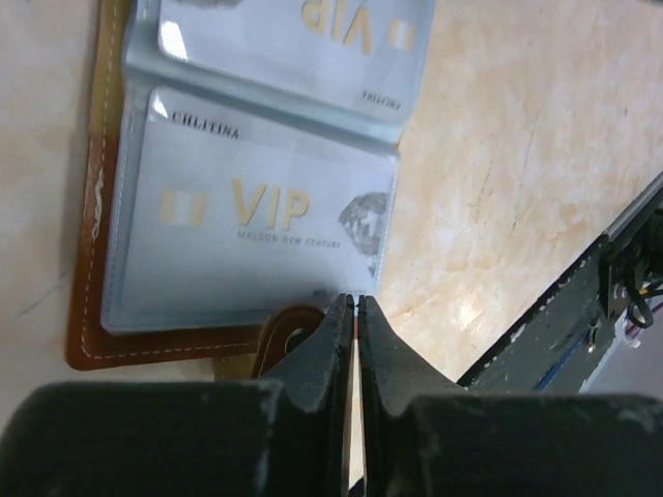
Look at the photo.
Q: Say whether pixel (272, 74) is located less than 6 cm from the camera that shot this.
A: nope
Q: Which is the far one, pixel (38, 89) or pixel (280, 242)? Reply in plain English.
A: That's pixel (280, 242).
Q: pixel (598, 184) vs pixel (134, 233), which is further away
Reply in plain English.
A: Farther: pixel (598, 184)
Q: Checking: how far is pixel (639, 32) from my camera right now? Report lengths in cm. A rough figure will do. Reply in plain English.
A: Looks like 31 cm.
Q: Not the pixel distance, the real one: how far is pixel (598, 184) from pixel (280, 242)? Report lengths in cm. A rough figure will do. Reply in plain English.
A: I get 28 cm.
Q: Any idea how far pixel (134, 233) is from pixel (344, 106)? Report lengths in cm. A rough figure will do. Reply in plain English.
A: Looks like 7 cm.
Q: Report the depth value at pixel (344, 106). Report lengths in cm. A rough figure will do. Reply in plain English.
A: Approximately 14 cm.
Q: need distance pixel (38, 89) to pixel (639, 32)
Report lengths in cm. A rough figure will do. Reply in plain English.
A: Best guess: 38 cm.
